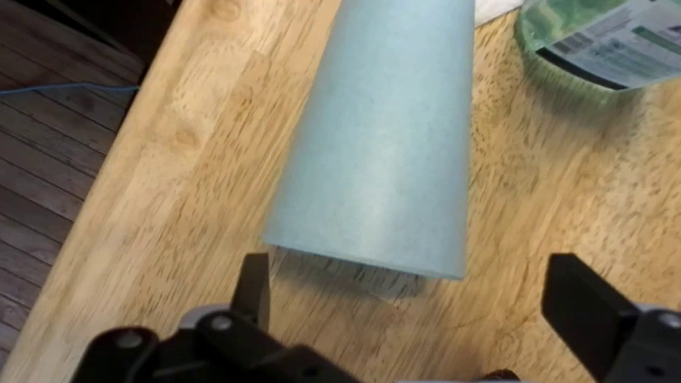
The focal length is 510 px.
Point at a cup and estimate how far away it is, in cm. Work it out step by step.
Location: (381, 129)
Edges: (299, 121), (469, 128)
Size in pixels = √((469 - 299)² + (128 - 121)²) = 170 px
Actual size ≈ 7.0 cm
Depth = focal length × actual size / size in pixels = 510 × 7.0 / 170 = 21.0 cm
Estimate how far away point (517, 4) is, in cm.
25.7
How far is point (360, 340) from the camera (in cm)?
27.1
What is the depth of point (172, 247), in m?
0.266
